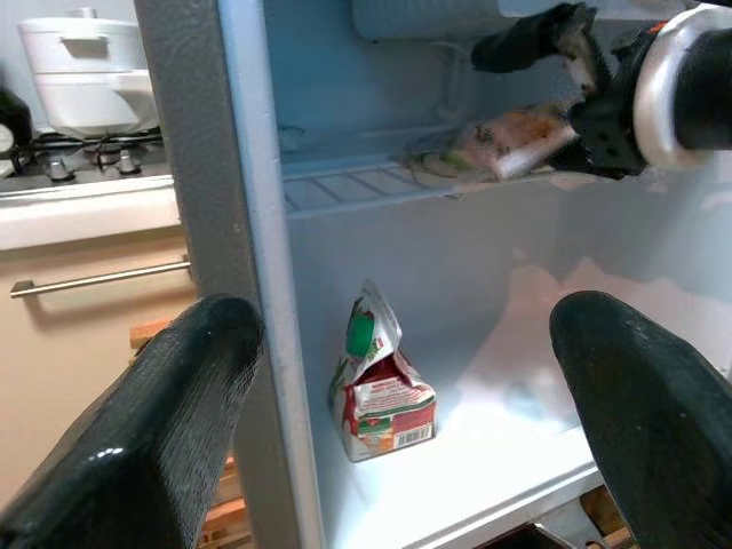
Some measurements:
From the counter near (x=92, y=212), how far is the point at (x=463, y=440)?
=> Roughly 18.3in
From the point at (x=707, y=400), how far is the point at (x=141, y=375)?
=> Roughly 3.1in
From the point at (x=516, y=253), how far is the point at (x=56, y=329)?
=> Roughly 21.3in
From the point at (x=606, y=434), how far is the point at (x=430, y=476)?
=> Roughly 10.1in
